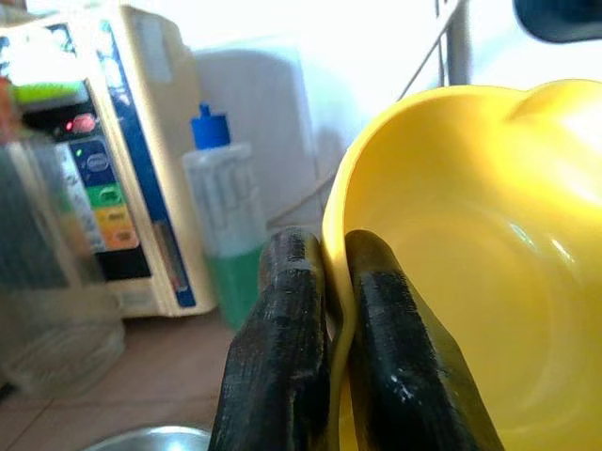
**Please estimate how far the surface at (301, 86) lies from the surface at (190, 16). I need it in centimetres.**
15.4 centimetres

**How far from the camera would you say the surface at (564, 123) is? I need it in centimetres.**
13.5 centimetres

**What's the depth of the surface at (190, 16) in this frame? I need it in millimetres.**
446 millimetres

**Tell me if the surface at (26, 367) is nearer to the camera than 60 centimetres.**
yes

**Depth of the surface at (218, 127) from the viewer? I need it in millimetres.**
312 millimetres

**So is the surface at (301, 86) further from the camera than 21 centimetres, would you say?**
yes

